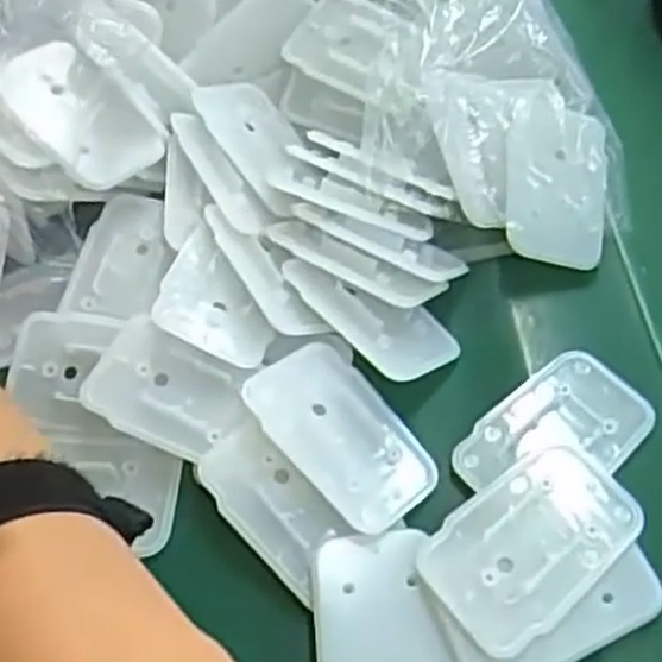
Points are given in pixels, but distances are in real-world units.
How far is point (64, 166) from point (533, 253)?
0.607 feet

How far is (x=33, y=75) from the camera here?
1.163 ft

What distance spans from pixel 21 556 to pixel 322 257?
0.523 feet

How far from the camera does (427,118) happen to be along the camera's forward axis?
323 millimetres

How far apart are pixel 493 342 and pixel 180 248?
12.6 centimetres

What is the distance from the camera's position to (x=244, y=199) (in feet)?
1.162

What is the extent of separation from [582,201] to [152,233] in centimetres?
17.3

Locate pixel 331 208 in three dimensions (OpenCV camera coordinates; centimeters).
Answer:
(0.0, -4.8, 34.2)

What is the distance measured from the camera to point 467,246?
359 mm

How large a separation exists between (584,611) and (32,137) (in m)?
0.263

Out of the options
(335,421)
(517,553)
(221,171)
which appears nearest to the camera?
(517,553)

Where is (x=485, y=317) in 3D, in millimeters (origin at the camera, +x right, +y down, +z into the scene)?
(60, -5, 342)

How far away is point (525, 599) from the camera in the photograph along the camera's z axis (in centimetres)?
27.7

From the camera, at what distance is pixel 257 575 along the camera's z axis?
11.88 inches

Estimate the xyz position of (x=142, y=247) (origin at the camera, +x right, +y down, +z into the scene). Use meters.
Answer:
(-0.076, -0.034, 0.362)

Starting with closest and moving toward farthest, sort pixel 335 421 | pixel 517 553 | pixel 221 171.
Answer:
1. pixel 517 553
2. pixel 335 421
3. pixel 221 171

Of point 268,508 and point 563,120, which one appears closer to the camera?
point 268,508

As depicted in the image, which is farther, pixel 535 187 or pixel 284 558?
pixel 535 187

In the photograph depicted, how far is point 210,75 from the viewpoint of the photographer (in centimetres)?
38.2

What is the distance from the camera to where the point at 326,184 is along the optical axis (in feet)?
1.131

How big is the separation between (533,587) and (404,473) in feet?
0.190

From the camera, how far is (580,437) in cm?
30.9
